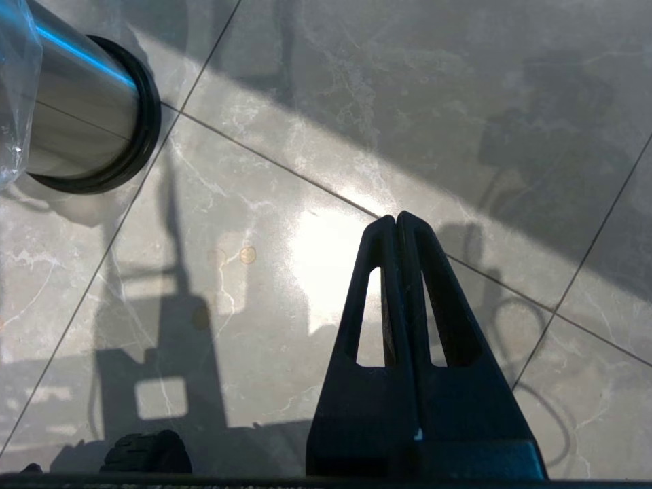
- distance from camera to point (355,216), in inches?
- approximately 23.4 in
- From the camera, how far is point (33,191), in inches?
- approximately 26.1 in
- Please report the distance between the lens and point (586,161). Measure in inches.
- approximately 21.7 in
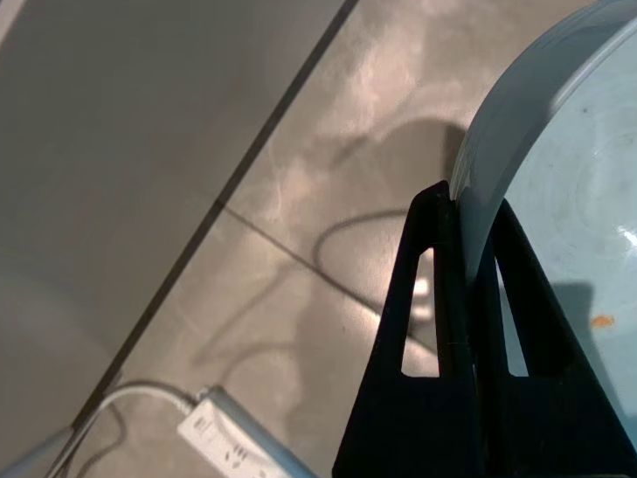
- distance from camera to point (318,159), in inches?
- approximately 24.1 in
- From the camera, how far is point (296,215), in inches?
- approximately 24.6 in
- Please report the distance between the lens and point (332,324). Measure in inches.
- approximately 24.9 in
